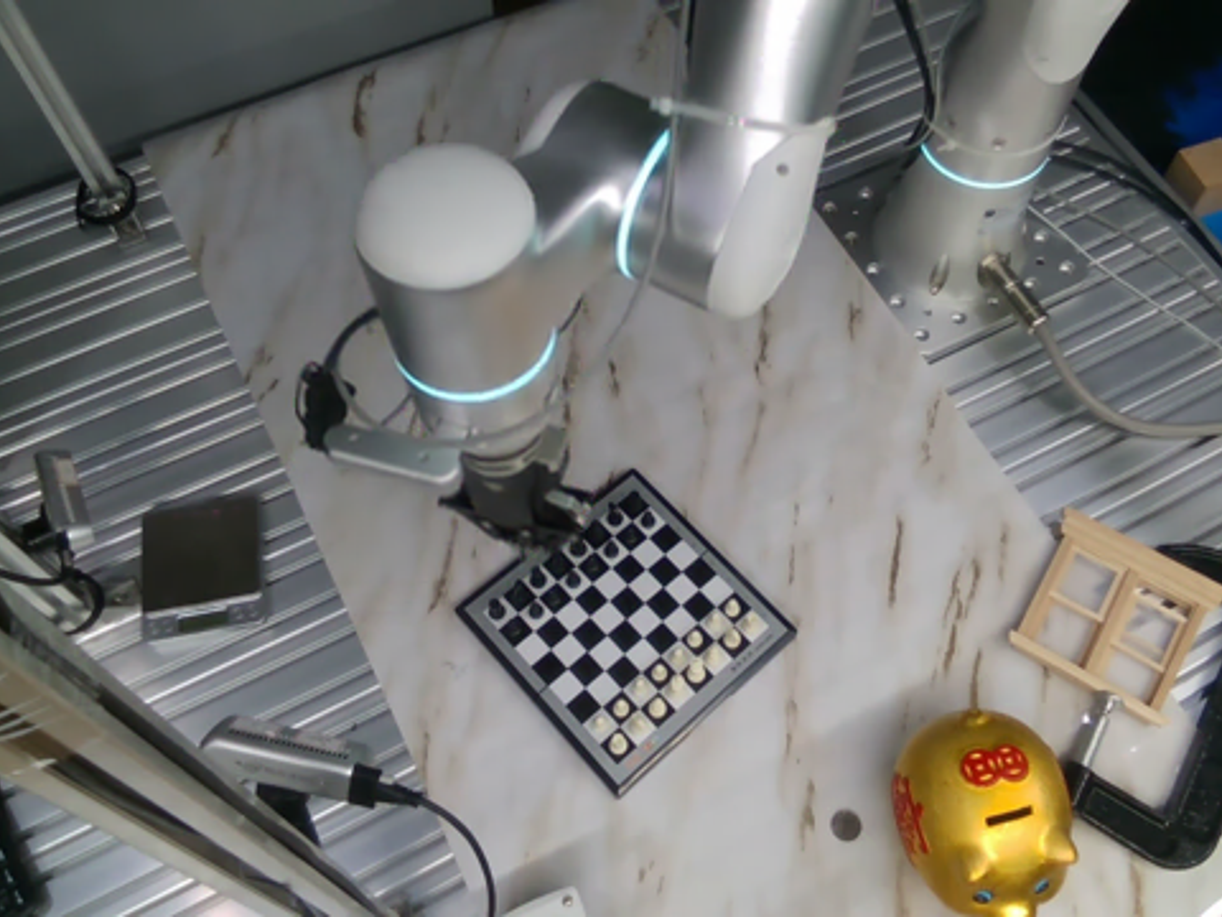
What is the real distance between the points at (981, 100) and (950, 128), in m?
0.049
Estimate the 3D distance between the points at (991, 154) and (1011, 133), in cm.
2.9
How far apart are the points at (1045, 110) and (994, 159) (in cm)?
6.3
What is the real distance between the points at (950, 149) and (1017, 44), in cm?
13.6
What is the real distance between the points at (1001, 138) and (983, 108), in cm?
3.6
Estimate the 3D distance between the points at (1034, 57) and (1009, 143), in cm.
10.3
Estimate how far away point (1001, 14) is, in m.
0.925
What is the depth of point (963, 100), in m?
1.012
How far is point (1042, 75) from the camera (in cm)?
95.9
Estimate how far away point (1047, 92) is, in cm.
98.1
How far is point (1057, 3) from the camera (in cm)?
87.6
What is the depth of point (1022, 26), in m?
0.915
